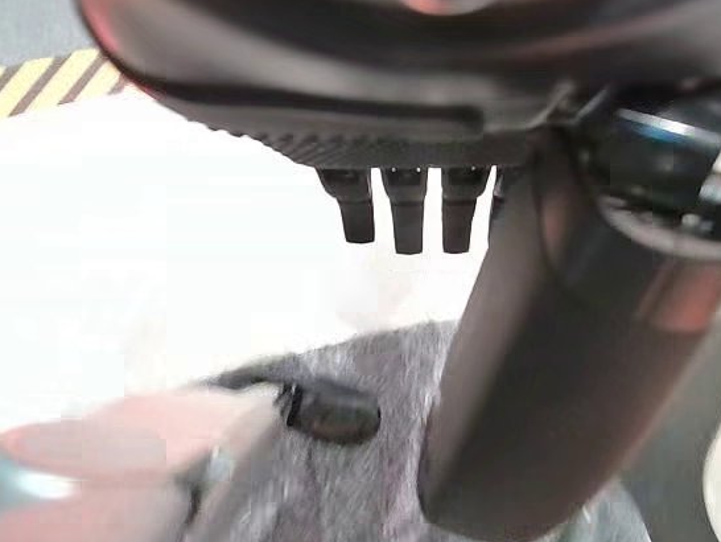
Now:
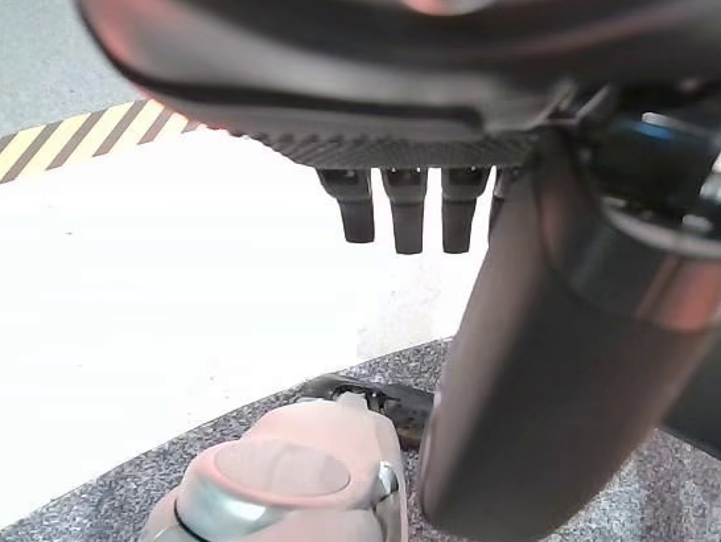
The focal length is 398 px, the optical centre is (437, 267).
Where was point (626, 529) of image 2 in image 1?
hidden
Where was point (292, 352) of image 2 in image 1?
[208, 351]
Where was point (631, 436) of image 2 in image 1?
on the gripper
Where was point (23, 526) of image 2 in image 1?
out of view
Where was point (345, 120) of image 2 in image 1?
on the gripper
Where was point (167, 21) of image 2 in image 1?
on the gripper
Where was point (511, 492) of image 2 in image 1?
on the gripper
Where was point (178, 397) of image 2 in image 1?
[81, 393]
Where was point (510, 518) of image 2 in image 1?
on the gripper
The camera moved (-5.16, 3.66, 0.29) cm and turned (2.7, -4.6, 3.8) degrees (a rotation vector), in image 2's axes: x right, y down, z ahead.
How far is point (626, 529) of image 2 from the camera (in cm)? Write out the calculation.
Same point in image 1: hidden, so can't triangulate
Depth by eye: about 47.4 cm
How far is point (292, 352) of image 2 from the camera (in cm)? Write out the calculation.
Same point in image 1: (208, 351)
Lens distortion: small
With the camera's turn undone = (208, 351) rotated by (-2.7, 4.6, -3.8) degrees = (253, 381)
Shift in x = 253 - 292 = -39 px
Pixels from centre = 253 - 437 = -184 px
Depth = (focal length * move right - pixels from centre * move ahead) / shift = (398 * (-5.16) - (-184) * 0.29) / (-39) = (-2053.68 - (-53.36)) / (-39) = -2000.32 / (-39) = 51.3 cm
